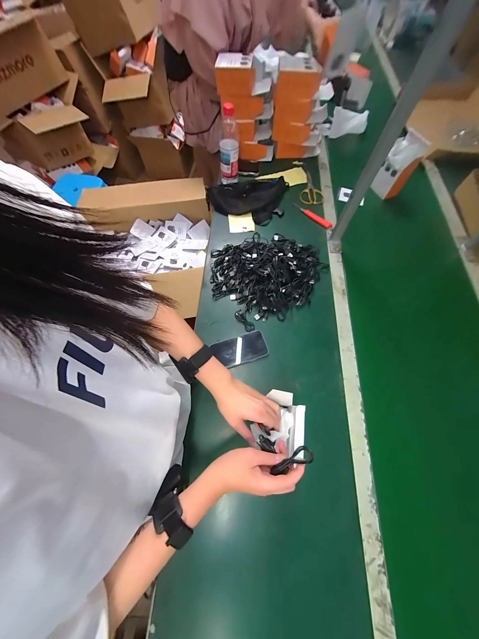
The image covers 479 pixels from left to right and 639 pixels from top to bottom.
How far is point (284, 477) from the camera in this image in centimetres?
30.8

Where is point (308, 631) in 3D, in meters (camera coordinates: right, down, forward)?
(0.127, 0.572, 0.386)

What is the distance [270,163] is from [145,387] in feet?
3.250

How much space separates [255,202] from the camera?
2.534ft

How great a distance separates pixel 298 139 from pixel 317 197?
240 millimetres

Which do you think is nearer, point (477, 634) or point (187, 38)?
point (477, 634)

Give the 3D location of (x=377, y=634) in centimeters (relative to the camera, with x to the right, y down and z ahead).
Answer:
(24.4, 55.6, 36.8)

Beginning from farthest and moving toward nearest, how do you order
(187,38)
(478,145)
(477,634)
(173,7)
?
(478,145) > (187,38) > (173,7) > (477,634)

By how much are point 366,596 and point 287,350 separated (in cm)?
47.9

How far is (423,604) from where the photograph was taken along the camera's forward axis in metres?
0.441

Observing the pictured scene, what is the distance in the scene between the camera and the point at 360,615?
1.257 ft

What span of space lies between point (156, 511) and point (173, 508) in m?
0.026

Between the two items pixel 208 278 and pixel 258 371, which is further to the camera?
pixel 208 278

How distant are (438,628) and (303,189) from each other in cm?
119.8

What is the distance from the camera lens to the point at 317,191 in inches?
32.17

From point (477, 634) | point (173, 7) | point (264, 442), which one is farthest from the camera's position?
point (173, 7)

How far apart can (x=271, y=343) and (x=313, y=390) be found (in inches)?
6.16

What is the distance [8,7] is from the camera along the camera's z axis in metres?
1.077

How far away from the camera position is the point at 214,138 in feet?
3.438

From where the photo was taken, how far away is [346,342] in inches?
22.75

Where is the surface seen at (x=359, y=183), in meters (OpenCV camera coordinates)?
(0.302, -0.336, 0.537)

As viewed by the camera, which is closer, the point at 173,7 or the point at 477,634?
the point at 477,634

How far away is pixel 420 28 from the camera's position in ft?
3.862
